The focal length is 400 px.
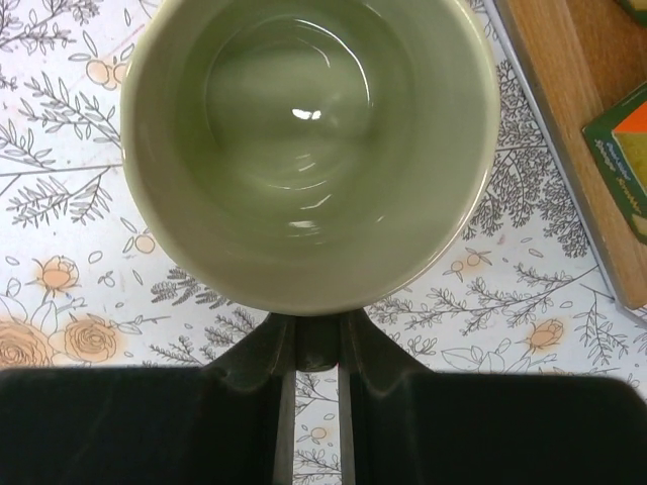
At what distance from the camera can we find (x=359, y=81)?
15.6cm

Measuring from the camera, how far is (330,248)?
13.4 centimetres

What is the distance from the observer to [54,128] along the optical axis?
17.1 centimetres

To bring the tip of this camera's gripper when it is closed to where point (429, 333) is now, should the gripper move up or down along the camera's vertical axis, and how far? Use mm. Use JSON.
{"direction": "down", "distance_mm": 29}

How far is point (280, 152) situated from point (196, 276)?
0.269 feet

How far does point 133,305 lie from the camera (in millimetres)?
202

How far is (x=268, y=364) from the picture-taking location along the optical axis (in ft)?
0.262

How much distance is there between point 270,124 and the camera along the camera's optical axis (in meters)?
0.161

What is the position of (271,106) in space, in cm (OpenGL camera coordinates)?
(-2.1, 5.6, -15.8)

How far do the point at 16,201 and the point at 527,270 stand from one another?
25.3 centimetres

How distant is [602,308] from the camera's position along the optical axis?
219 mm

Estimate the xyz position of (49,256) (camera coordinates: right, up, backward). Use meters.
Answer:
(-0.133, -0.004, -0.191)

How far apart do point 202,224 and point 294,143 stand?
65 mm

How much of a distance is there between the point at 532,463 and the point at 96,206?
200 millimetres

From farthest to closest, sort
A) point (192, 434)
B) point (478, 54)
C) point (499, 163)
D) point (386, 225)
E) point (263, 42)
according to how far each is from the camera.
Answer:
point (499, 163)
point (263, 42)
point (386, 225)
point (478, 54)
point (192, 434)

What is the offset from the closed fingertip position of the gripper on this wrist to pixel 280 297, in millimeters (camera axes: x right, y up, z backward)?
(-10, 5, 41)

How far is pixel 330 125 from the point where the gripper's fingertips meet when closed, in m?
0.070

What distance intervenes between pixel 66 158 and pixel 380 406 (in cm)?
18.7

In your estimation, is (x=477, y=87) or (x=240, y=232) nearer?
(x=477, y=87)

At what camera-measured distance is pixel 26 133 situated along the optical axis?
171 millimetres

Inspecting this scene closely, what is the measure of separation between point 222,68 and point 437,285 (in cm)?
14.4

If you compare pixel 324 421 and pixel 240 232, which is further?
pixel 324 421

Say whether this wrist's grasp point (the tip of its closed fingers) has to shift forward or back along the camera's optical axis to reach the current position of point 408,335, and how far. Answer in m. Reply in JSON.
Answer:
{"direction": "forward", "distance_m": 0.069}

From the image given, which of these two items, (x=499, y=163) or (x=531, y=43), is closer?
(x=531, y=43)

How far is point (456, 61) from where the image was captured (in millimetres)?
100

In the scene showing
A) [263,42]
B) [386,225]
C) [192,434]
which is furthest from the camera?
[263,42]

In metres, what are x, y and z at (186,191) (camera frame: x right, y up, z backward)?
(-0.042, 0.017, -0.121)
